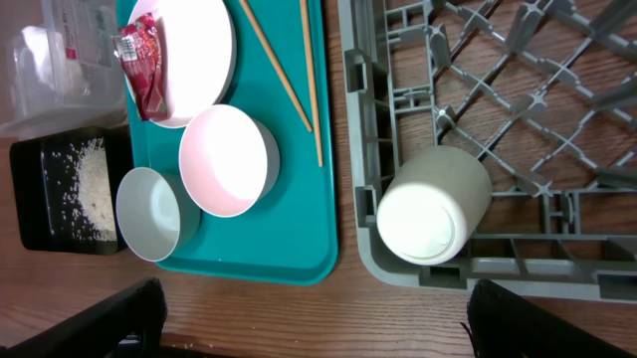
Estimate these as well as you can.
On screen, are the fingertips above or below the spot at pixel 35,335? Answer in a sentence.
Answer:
In the 2D image, the fingertips are above the spot at pixel 35,335.
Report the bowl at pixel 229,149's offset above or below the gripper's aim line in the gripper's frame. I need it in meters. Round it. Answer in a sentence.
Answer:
For the arm to point straight at the bowl at pixel 229,149, its up/down shift in the gripper's own frame is 0.06 m down.
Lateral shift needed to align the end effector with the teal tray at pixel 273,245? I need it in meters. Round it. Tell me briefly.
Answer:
About 0.05 m to the left, I think.
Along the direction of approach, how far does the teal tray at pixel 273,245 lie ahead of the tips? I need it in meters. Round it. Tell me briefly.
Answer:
Something like 0.24 m.
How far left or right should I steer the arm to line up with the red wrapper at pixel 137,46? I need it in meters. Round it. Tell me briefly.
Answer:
0.23 m to the left, approximately.
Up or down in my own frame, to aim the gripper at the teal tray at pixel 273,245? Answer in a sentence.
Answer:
It's down.
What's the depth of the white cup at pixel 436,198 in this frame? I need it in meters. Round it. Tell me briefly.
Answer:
Roughly 0.19 m from the viewpoint.
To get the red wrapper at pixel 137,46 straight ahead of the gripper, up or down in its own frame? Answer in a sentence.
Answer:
It's up in the gripper's frame.
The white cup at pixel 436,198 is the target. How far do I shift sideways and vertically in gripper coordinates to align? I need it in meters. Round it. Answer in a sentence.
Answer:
You'd move 0.07 m to the right and 0.02 m down.
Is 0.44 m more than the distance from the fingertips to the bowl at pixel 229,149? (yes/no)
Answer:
Yes.
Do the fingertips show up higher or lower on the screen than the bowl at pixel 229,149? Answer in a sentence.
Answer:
In the picture, the fingertips appear lower than the bowl at pixel 229,149.
